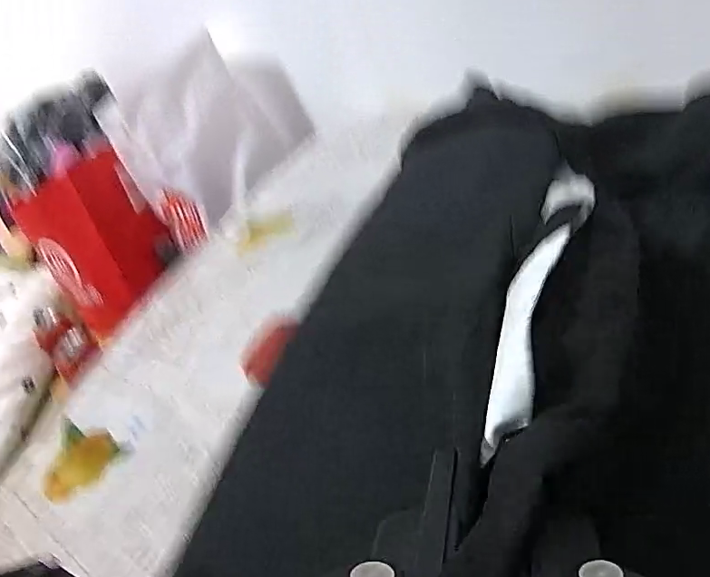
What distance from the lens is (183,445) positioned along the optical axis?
12.01 inches

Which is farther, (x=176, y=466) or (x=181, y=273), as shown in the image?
(x=181, y=273)

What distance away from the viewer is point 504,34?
0.47 metres

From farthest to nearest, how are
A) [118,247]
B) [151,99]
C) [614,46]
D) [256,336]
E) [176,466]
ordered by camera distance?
[118,247]
[151,99]
[614,46]
[256,336]
[176,466]

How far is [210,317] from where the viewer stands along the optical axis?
1.298 feet

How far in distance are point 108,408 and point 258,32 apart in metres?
0.47

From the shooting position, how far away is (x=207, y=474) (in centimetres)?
28.1

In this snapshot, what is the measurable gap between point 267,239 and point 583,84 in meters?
0.31

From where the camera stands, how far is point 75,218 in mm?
706

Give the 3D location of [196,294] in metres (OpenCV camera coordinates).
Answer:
(-0.126, 0.004, 0.430)

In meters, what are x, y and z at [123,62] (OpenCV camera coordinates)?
(-0.384, -0.352, 0.789)

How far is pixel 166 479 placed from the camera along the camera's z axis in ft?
0.95

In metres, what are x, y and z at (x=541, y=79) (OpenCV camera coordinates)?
(0.168, -0.200, 0.482)

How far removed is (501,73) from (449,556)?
0.50 metres

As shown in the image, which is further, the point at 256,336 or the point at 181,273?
the point at 181,273

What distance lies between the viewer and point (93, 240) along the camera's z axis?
0.72m

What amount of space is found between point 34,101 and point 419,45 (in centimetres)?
61.9

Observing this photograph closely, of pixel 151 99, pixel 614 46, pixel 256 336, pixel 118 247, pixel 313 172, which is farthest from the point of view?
pixel 118 247

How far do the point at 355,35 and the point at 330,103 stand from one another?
0.10 meters

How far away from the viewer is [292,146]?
71.3 centimetres

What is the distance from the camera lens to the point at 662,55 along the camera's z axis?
40.2 cm

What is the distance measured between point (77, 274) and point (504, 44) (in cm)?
66.2
